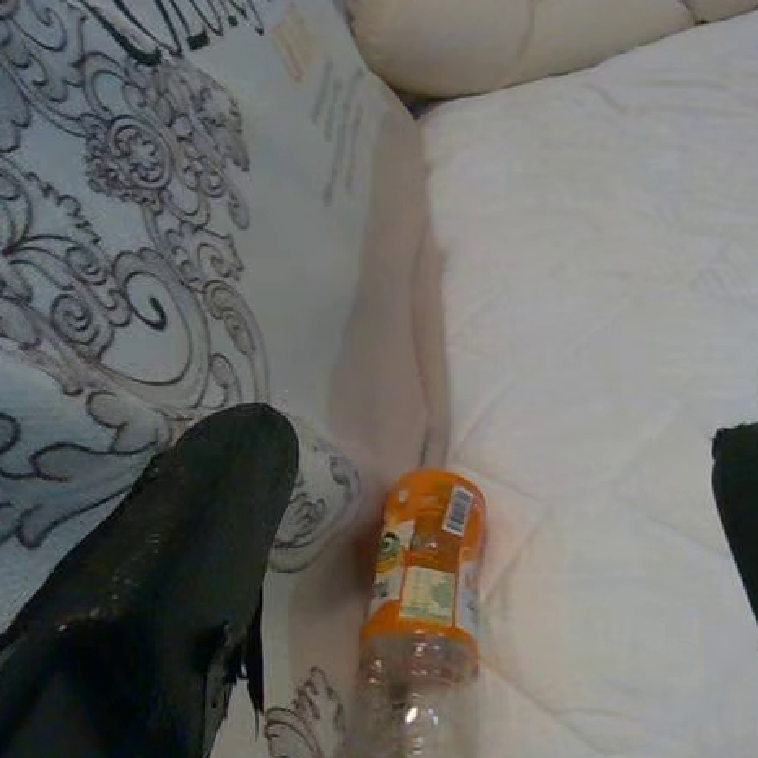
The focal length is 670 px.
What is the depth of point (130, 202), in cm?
23.4
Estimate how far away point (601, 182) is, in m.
0.660
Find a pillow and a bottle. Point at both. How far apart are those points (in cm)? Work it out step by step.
Pillow: pixel (431, 47), depth ~ 93.6 cm
Bottle: pixel (413, 724), depth ~ 28.1 cm
Gap across the image ~ 62.4 cm
Depth gap = 93.6 - 28.1 = 65.5 cm
Straight-line distance = sqrt(gap across the image**2 + depth gap**2) = sqrt(62.4**2 + 65.5**2) = 90.5 cm
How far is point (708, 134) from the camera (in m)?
0.690
